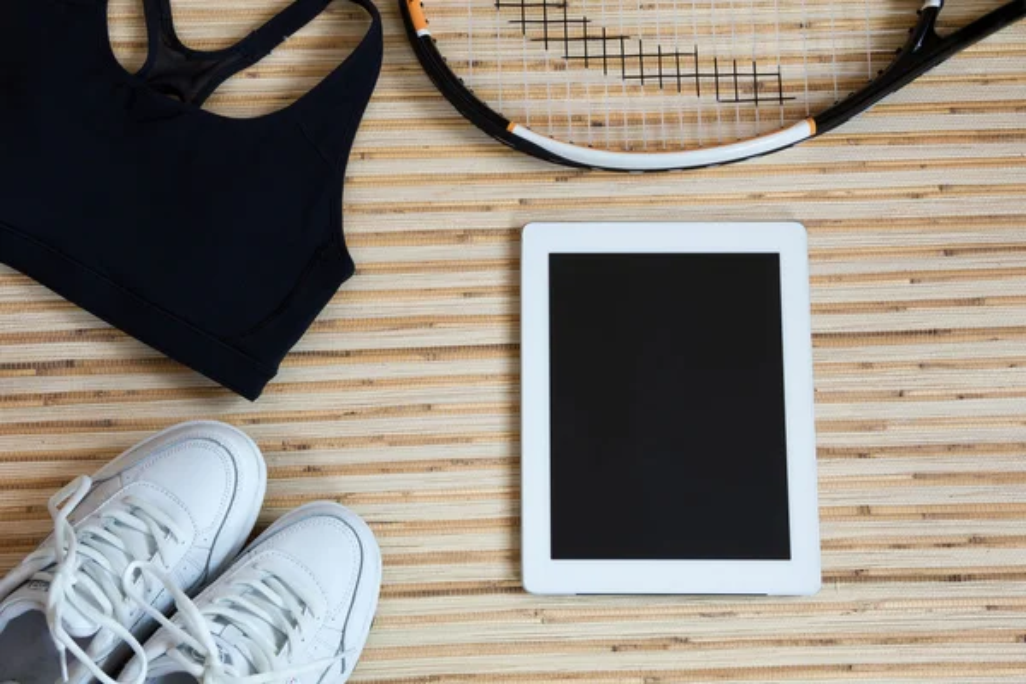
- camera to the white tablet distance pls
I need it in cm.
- 83.2 centimetres
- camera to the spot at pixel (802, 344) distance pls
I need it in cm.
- 83.7 centimetres
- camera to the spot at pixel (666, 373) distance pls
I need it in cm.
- 83.5 centimetres
